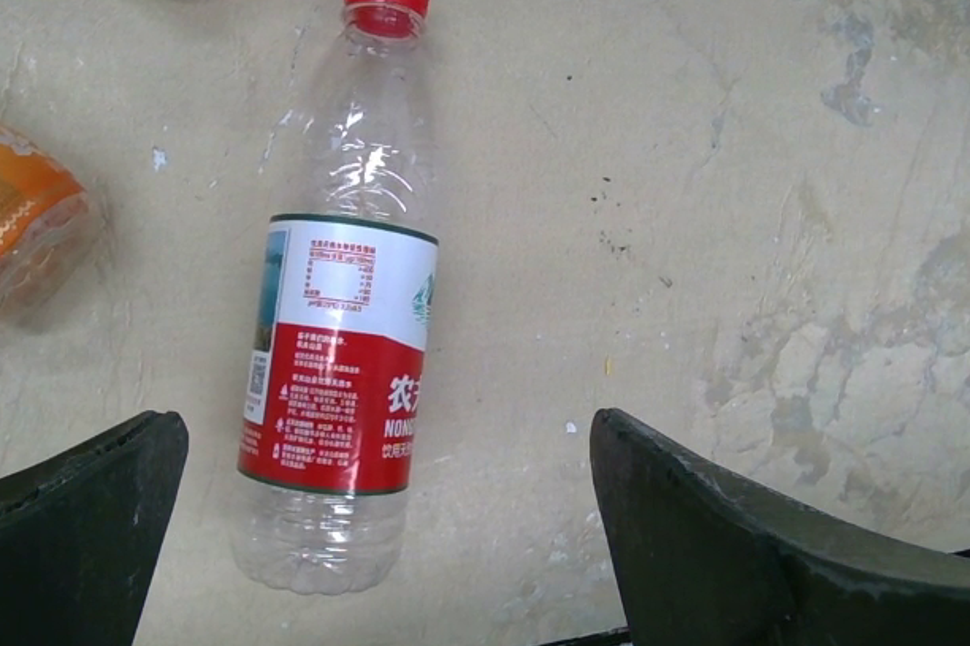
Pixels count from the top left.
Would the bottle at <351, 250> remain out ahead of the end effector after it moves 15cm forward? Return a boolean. false
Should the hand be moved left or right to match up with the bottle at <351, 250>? left
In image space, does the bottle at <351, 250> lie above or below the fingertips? above
